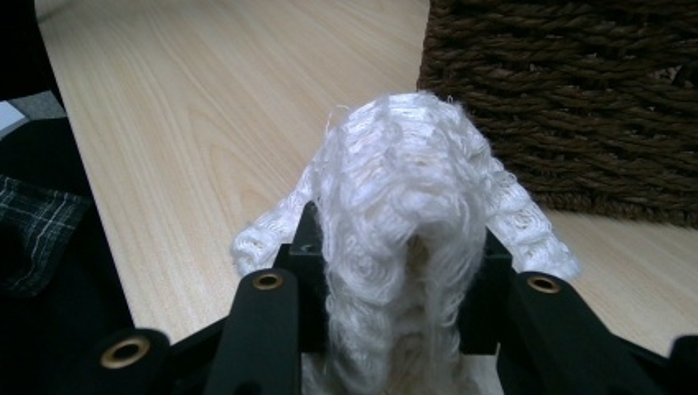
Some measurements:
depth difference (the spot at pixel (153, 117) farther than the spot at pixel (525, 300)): 6.4 inches
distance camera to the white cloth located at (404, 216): 2.7 inches
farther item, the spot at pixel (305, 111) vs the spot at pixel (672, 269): The spot at pixel (305, 111)
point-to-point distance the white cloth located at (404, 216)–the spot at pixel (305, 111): 6.6 inches
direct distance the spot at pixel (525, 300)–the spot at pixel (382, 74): 7.9 inches
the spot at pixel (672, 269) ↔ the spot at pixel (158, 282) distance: 8.7 inches
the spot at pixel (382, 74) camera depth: 9.4 inches
